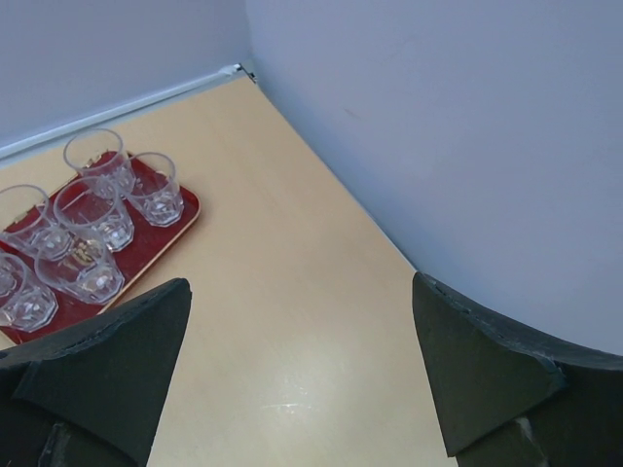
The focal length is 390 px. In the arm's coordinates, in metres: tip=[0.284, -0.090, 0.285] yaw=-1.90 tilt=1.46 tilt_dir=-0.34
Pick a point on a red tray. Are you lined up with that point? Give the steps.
Red tray: at (152, 240)
Where the gripper would land if lowered straight down: (306, 408)
Offset right in the picture ≈ -0.180 m
Offset up in the picture ≈ 0.180 m
Picture right, in the arm's axes = (cos(yaw), sin(yaw)) = (cos(-1.90), sin(-1.90)) = (-0.323, -0.946)
Picture up, in the arm's axes = (-sin(yaw), cos(yaw)) = (0.946, -0.323)
Move = offset right × picture right + offset up × picture up = -0.180 × (-0.323, -0.946) + 0.180 × (0.946, -0.323) = (0.228, 0.112) m
Target = tip + move = (0.284, -0.090) + (0.228, 0.112) = (0.512, 0.022) m
Length of the move = √(0.228² + 0.112²) = 0.254 m
Lined up (within 0.02 m)? 0.254 ≥ 0.02, so no
